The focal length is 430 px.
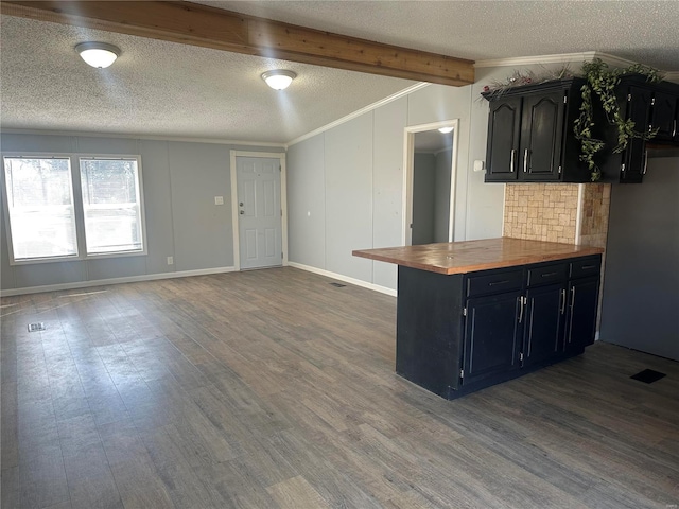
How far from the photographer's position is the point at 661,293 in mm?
3600

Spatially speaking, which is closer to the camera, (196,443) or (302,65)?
(196,443)

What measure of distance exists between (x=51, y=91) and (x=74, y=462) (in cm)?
359

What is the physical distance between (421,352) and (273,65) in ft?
9.15

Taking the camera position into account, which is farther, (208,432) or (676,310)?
(676,310)

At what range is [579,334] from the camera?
348cm

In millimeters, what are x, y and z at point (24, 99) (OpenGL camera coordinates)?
(-3183, 1573, -4340)

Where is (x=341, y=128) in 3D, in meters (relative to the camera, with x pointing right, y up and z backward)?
(0.02, 1.85, -6.31)

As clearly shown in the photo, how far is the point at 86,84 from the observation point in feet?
13.3

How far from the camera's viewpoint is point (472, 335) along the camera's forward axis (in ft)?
9.12

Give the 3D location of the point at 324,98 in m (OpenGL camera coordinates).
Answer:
(-0.18, 1.88, -5.15)

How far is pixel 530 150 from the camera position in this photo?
351 centimetres

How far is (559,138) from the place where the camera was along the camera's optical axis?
3.31 metres

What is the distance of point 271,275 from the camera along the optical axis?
23.7ft

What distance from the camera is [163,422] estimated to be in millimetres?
2598

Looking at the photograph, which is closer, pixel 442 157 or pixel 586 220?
pixel 586 220

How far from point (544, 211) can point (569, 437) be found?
2069 mm

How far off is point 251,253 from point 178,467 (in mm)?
5740

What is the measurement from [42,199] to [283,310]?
3.89 meters

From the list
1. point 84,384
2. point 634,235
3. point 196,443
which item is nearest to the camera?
point 196,443

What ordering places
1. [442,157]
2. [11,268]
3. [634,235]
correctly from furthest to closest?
[442,157], [11,268], [634,235]

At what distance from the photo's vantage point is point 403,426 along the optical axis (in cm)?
254

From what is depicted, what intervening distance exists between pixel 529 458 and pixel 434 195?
6973 mm
